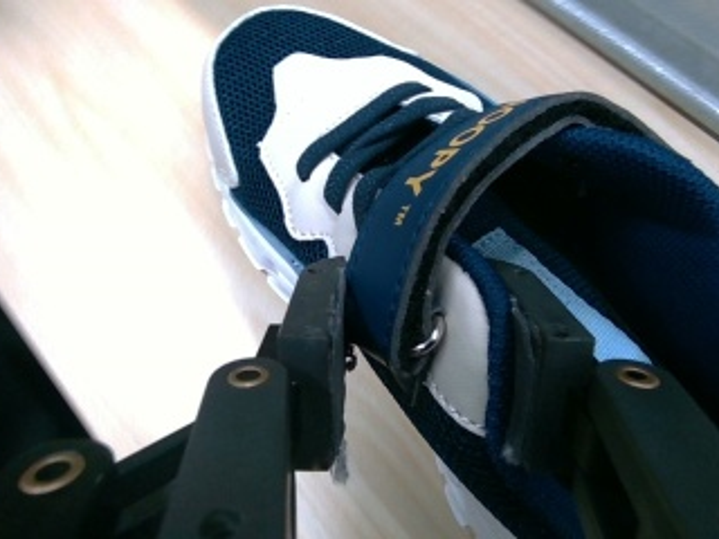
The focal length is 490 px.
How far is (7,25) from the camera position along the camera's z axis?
0.223 m

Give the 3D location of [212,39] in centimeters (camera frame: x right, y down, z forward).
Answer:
(-6.5, -10.2, 21.6)

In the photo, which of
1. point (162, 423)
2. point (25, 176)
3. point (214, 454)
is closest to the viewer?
point (214, 454)

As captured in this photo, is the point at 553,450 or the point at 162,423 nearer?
the point at 553,450

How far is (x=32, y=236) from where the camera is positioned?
0.189 m

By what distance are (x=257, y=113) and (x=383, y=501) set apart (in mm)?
129

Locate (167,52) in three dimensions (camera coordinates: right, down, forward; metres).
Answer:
(-0.084, -0.095, 0.215)

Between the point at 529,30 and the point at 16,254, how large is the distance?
0.227 metres

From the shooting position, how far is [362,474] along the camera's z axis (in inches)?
6.24

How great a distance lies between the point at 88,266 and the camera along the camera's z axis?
7.24 inches

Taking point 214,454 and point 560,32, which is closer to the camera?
point 214,454

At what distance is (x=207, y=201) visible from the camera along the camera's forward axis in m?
0.190

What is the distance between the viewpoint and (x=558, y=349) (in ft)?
0.231

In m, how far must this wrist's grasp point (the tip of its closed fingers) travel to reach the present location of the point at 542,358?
0.044

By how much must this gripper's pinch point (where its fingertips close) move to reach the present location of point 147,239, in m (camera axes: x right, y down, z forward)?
(-0.092, -0.018, 0.074)

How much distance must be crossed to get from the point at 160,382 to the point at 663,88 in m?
0.222

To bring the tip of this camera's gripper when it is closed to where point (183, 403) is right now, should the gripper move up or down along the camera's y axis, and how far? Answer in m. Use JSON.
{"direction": "down", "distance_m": 0.039}

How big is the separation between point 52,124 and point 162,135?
0.048 meters

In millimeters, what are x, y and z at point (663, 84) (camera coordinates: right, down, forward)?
(122, -74, 191)

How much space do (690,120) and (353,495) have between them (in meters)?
0.192

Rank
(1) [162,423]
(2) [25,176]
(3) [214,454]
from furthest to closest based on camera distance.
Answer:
(2) [25,176], (1) [162,423], (3) [214,454]

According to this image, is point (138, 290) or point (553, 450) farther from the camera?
point (138, 290)

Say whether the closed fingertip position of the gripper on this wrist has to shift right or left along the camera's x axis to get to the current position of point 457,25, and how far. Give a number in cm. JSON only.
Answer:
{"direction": "right", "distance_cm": 3.2}

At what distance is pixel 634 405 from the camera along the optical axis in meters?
0.062

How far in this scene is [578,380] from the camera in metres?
0.071

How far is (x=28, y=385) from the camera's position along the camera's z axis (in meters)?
0.223

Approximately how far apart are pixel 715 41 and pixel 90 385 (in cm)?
27.7
